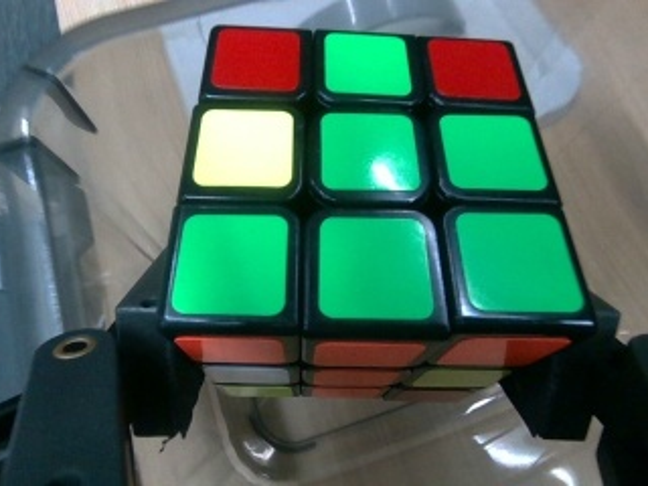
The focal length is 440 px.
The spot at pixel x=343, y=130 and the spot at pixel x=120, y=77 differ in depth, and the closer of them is the spot at pixel x=343, y=130.
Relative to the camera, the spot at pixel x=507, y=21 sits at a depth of 11.9 inches.
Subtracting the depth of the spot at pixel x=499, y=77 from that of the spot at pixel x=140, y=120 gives 7.1 inches.
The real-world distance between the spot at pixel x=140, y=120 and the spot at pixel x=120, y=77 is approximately 1.3 inches.
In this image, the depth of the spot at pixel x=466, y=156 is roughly 2.4 inches.
